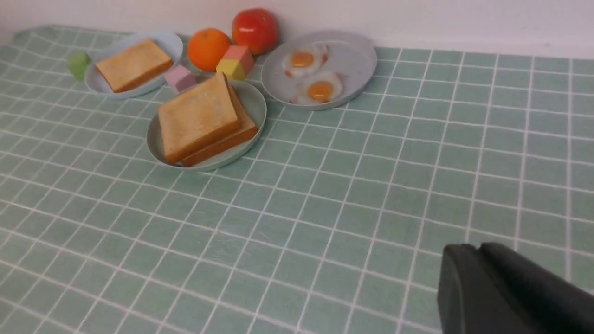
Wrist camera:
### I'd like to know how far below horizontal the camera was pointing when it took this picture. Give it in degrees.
48°

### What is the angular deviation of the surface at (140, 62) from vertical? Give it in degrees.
85°

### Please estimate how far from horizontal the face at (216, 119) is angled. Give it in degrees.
6°

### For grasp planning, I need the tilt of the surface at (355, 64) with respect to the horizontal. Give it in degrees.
3°

